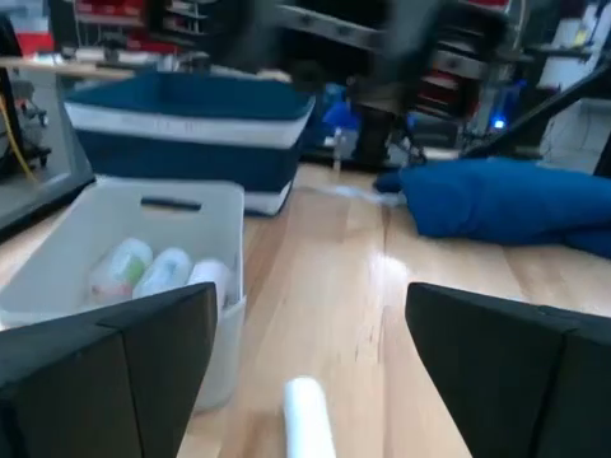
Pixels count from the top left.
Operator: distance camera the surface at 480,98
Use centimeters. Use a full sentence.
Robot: From the viewpoint of this photo, the surface at 480,98 is 22.4 cm away.
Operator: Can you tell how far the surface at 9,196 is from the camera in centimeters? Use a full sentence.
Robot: The range from the camera to the surface at 9,196 is 237.6 cm.
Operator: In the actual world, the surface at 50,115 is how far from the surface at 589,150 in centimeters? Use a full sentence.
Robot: The 3D distance between the surface at 50,115 and the surface at 589,150 comes to 459.1 cm.
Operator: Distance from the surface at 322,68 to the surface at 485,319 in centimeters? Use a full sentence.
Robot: The surface at 485,319 and the surface at 322,68 sit about 18.1 cm from each other.
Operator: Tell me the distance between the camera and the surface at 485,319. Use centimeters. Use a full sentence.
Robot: Along the camera's viewing axis, the surface at 485,319 is 8.0 cm out.
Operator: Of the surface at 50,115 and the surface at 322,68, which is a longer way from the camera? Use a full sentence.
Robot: Of the surface at 50,115 and the surface at 322,68, the camera is farther from the surface at 50,115.
